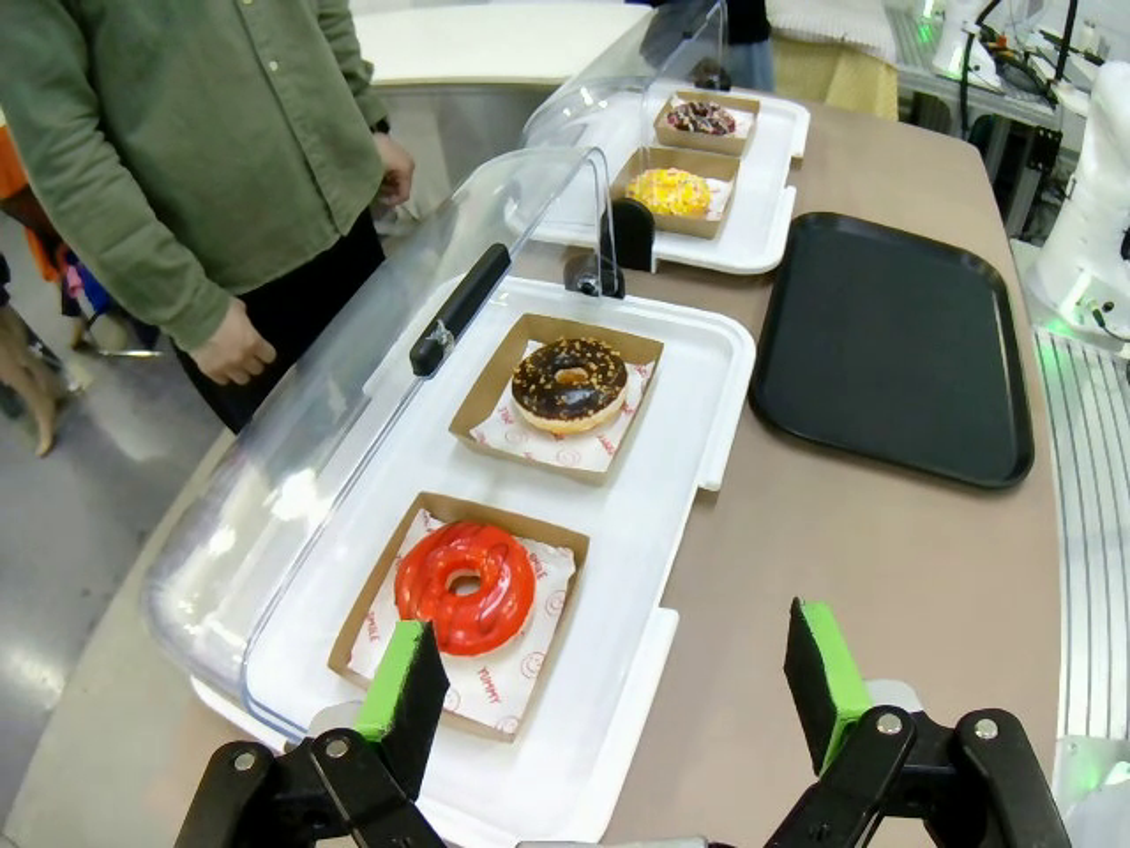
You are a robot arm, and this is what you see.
1. If the robot turned its wrist camera as little as possible so that the black tray at pixel x=888, y=361 just slipped out of view, would it turn left or right?
a. right
b. left
b
2. Which direction, left or right, would you tug the black tray at pixel x=888, y=361 to get it nearer the middle of the image?
a. right
b. left
b
